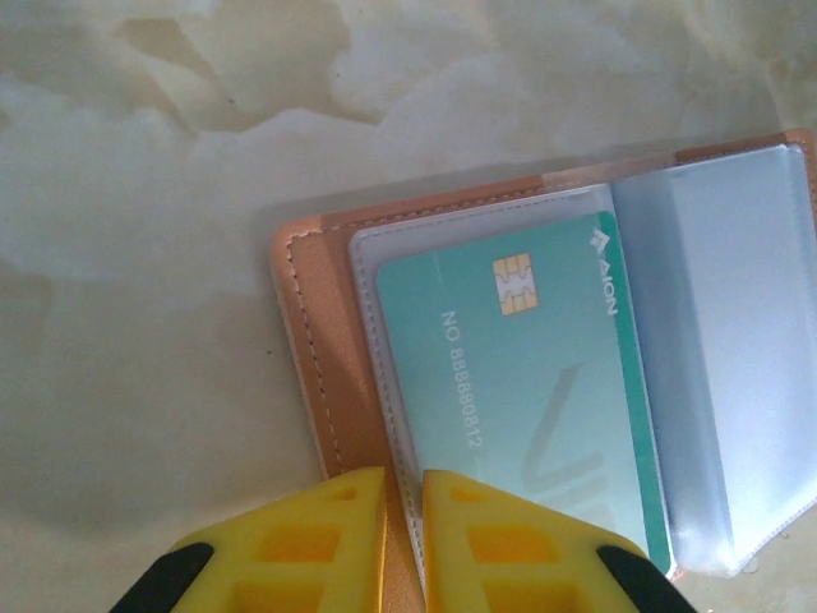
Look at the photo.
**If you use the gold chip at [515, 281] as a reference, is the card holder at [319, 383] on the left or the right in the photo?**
left

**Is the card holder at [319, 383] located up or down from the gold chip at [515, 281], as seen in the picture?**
down

